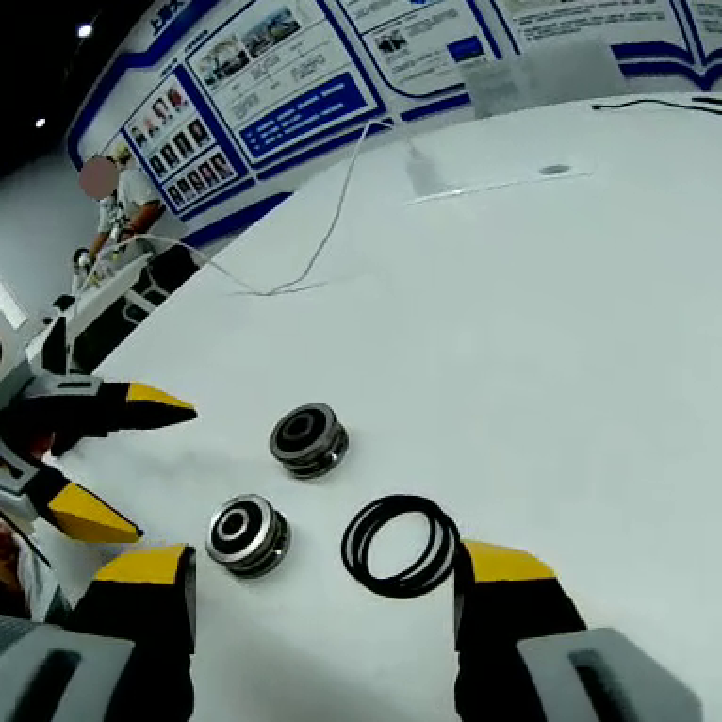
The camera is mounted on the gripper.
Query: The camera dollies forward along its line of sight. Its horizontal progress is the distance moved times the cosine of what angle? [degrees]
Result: 33
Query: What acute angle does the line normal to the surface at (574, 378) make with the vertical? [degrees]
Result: 0
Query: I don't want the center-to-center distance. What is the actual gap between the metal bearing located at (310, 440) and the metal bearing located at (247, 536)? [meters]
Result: 0.024
